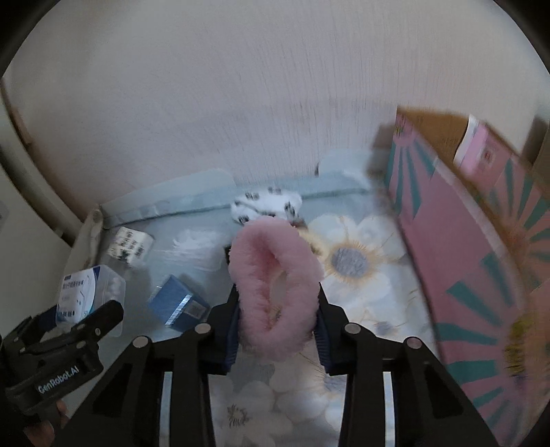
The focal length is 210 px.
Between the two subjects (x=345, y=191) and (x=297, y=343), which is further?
(x=345, y=191)

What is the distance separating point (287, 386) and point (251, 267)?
4.23 inches

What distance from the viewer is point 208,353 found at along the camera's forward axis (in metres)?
0.07

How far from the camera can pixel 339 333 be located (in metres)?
0.08

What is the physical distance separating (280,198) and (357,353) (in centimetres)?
16.1

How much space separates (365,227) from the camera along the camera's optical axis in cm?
20.3

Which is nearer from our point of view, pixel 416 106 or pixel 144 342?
pixel 144 342

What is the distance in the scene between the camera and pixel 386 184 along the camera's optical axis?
0.714ft

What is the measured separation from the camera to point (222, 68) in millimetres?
151

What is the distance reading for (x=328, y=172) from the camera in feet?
0.78

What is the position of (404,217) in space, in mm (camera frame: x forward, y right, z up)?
(177, 126, 14)

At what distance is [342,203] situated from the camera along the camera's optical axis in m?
0.23

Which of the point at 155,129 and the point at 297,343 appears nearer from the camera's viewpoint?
the point at 297,343

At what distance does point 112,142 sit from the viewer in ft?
0.64

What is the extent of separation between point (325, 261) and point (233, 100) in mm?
180

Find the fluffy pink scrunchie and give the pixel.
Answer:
[273,287]

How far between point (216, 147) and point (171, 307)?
6.78 inches

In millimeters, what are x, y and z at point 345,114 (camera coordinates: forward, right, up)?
(177, 70, 115)
